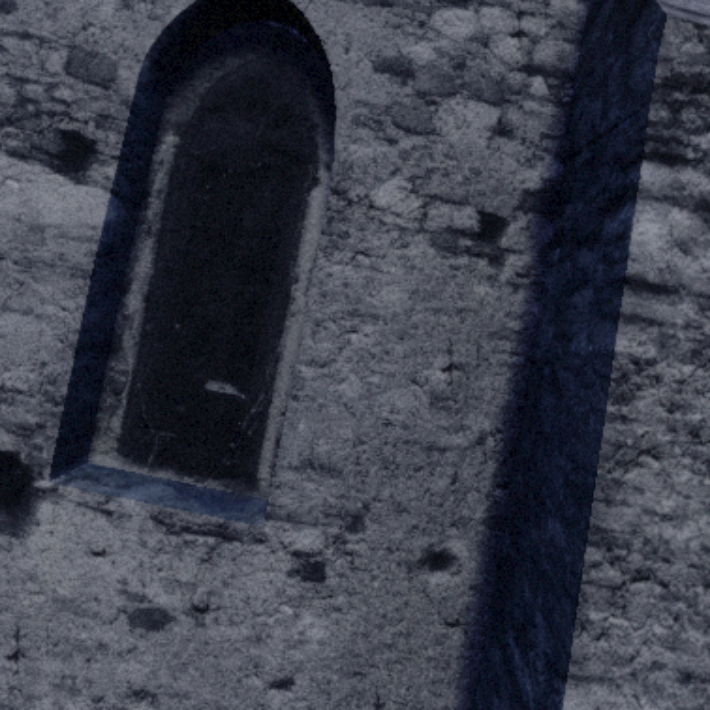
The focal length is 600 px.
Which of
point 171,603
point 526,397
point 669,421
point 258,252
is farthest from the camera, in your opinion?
point 258,252

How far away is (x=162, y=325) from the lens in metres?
3.52

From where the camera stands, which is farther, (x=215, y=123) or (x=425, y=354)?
(x=215, y=123)

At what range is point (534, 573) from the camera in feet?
8.15

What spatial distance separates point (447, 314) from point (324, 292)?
0.64m

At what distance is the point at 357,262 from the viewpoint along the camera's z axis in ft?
10.0

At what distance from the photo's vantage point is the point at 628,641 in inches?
78.1

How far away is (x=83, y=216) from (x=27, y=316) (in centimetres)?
56

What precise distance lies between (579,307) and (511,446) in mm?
959

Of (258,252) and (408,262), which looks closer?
(408,262)

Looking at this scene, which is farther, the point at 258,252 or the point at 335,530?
the point at 258,252

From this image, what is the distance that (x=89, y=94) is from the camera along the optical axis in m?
3.06

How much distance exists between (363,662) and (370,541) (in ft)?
1.94

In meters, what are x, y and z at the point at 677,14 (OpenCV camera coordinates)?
(1.11, -1.18, 1.86)

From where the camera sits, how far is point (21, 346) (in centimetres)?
317

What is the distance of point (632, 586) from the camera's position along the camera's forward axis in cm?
198

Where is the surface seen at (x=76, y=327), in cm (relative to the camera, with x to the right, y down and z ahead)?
(-137, -16, 315)

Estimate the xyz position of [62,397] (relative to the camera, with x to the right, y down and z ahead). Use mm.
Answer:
(-1423, 184, 3173)

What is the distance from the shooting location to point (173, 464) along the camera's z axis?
3.57 metres

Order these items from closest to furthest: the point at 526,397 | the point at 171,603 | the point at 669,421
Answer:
the point at 669,421, the point at 526,397, the point at 171,603

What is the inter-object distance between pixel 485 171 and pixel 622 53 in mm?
903

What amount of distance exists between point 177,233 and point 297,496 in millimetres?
1605

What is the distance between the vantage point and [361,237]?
3.04m
